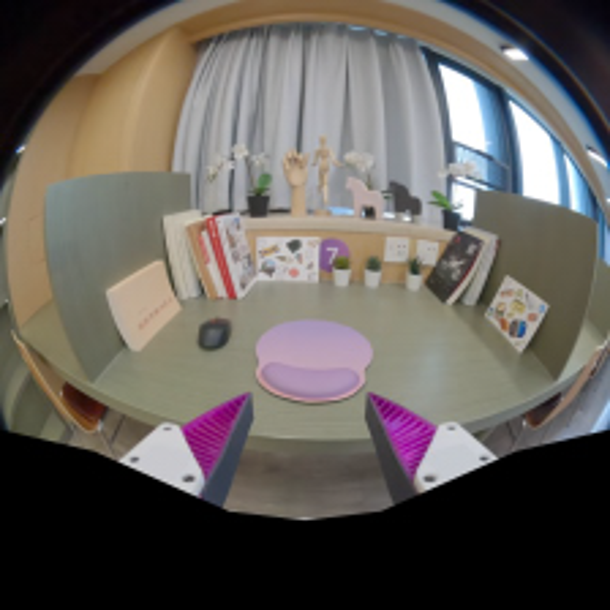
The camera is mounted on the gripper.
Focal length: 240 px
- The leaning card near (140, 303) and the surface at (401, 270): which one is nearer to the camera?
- Closer: the leaning card near (140, 303)
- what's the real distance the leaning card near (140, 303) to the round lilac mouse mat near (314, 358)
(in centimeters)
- ~42.2 centimeters
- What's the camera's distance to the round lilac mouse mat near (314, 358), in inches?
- That's 17.4 inches.
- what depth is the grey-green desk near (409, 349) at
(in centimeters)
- Maybe 46.2 centimeters.
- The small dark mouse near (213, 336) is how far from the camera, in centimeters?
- I'd say 46.0 centimeters.
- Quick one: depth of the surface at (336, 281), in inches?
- About 30.7 inches.
